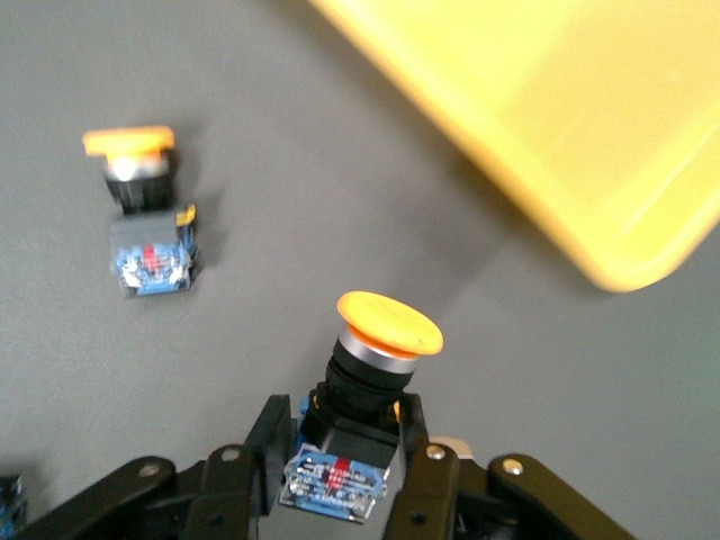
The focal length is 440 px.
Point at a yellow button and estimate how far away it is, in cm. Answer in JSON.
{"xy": [388, 325], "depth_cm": 13.7}
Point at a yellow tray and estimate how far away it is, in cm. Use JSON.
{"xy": [583, 101], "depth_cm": 25.8}
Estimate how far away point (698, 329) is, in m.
0.323
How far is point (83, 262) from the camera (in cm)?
23.4
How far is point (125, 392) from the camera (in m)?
0.255
